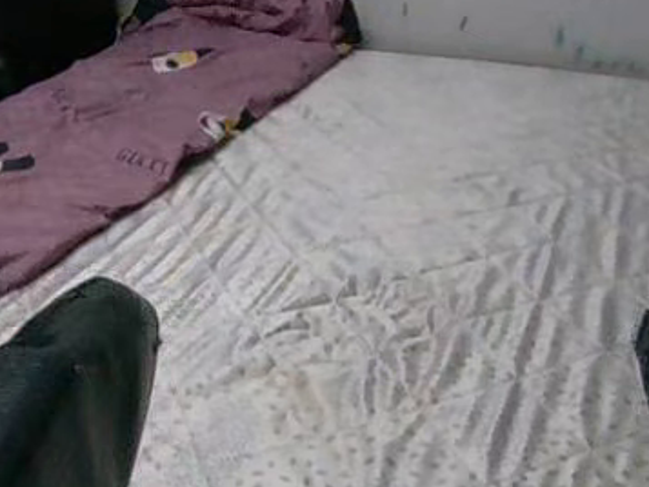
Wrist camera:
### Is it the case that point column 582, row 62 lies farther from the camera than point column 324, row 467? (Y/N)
Y

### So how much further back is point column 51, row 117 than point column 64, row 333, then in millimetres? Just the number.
1102

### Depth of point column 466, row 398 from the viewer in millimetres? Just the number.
632

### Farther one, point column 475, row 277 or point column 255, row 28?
point column 255, row 28

